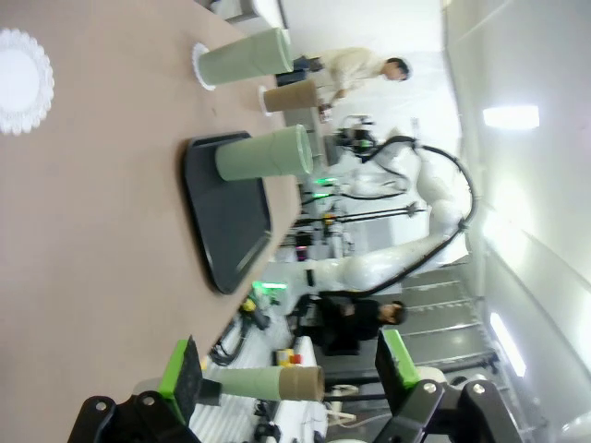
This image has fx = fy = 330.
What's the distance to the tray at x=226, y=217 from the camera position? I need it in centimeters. 59.6
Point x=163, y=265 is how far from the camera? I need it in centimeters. 40.8
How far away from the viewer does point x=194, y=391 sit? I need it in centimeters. 11.7
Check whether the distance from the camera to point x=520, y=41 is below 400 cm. Yes.
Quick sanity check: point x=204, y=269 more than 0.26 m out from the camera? Yes.
